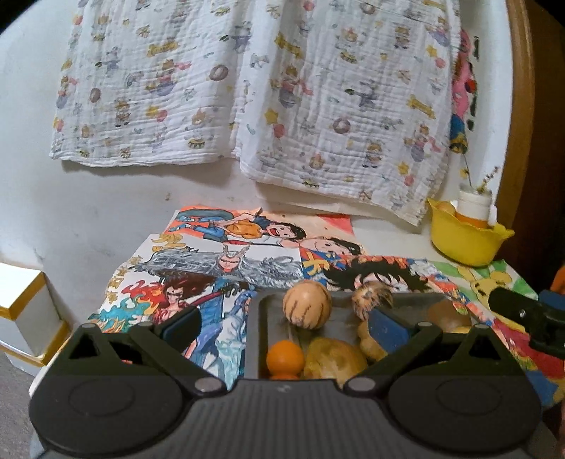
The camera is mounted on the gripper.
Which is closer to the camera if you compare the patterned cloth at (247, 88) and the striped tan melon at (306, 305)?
The striped tan melon
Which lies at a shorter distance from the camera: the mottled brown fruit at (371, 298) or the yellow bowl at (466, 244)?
The mottled brown fruit
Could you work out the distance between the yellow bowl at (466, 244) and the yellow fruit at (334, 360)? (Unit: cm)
About 42.6 cm
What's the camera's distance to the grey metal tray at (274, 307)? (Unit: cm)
About 30.2 cm
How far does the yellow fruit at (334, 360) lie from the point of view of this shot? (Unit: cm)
About 17.4 cm
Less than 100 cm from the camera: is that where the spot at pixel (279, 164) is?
Yep
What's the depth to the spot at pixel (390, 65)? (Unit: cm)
About 41.9 cm
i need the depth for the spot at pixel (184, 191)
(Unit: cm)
About 54.1 cm
